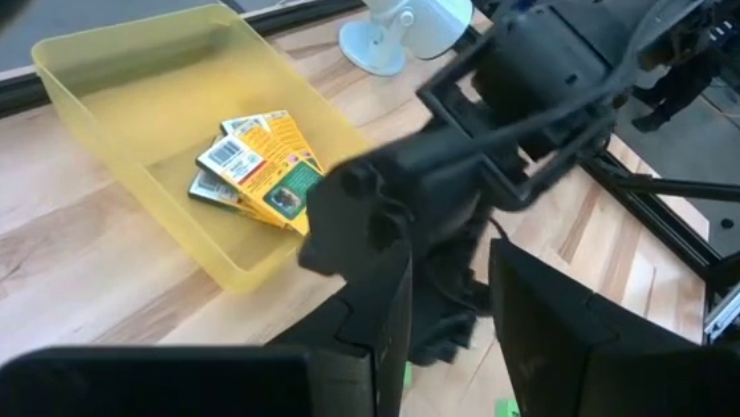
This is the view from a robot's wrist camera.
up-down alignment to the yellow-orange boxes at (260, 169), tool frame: Down 0.070m
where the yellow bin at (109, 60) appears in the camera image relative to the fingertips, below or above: Above
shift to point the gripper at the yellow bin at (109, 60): Left 0.290m, then up 0.028m
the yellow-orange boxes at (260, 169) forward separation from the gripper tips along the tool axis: 0.285m
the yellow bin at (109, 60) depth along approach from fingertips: 0.304m
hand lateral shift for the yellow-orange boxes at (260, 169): Left 0.156m
